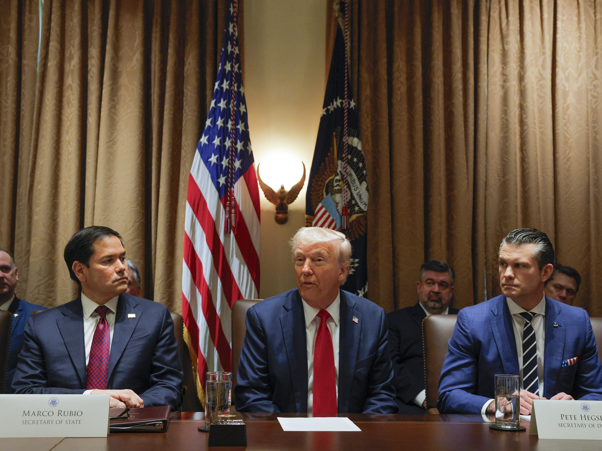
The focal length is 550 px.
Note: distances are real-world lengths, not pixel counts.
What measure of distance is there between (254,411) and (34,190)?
2.57 m

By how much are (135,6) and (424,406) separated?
345 cm

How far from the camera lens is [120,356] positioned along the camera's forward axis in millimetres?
2547

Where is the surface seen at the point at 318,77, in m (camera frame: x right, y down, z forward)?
(0.14, -1.18, 4.41)

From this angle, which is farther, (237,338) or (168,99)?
(168,99)

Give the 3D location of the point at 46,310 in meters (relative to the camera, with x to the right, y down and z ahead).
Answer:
(-1.25, 0.42, 2.74)

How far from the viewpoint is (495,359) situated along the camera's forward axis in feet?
8.00

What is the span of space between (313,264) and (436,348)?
0.81 meters

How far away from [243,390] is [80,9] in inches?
124

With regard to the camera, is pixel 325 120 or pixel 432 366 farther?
pixel 325 120

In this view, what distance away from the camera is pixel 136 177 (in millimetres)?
3982

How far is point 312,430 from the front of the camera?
165 centimetres

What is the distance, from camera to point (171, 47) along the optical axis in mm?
4077

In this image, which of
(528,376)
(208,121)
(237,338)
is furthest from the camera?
(208,121)

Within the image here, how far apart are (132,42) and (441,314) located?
2923 millimetres

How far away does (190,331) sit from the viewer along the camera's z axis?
148 inches

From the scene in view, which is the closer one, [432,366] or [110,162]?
[432,366]

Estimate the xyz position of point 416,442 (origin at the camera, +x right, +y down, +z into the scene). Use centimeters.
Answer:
(32, 60, 154)

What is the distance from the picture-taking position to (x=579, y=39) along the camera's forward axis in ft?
14.1

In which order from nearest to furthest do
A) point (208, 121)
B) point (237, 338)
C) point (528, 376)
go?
1. point (528, 376)
2. point (237, 338)
3. point (208, 121)

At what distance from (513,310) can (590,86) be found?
260cm

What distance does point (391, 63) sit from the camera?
14.0 ft

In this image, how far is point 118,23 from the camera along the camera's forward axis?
4.10 meters
